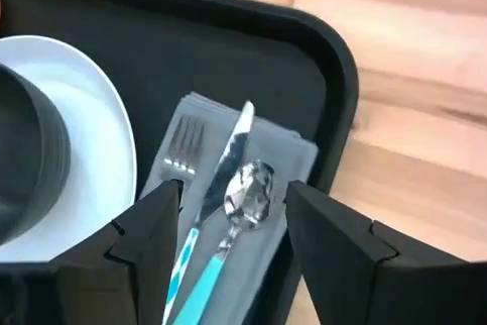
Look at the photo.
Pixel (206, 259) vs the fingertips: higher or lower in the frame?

Lower.

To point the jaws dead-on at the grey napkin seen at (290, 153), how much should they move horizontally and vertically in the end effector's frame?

Right by 5.1 cm and down by 3.9 cm.

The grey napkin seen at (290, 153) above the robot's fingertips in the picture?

Yes.

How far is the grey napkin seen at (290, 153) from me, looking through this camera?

24.9 cm.

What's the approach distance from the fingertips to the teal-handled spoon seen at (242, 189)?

13.1 cm.

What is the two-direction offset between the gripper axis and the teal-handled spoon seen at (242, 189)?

Right by 1.5 cm and down by 6.7 cm.

